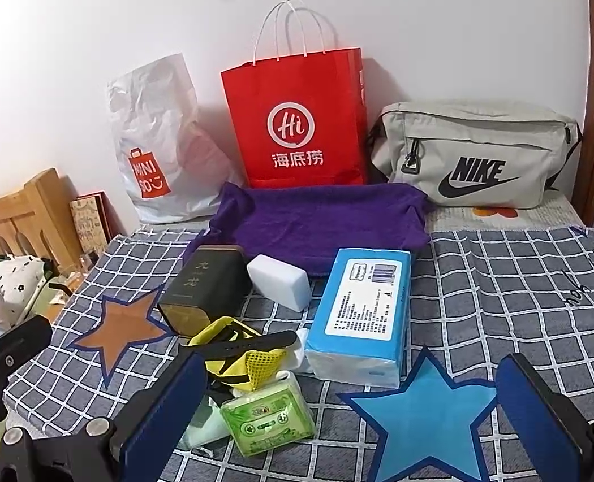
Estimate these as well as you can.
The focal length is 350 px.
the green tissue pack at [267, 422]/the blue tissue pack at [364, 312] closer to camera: The green tissue pack
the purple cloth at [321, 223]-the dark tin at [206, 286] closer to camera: The dark tin
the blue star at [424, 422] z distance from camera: 27.5 centimetres
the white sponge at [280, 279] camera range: 41.7 centimetres
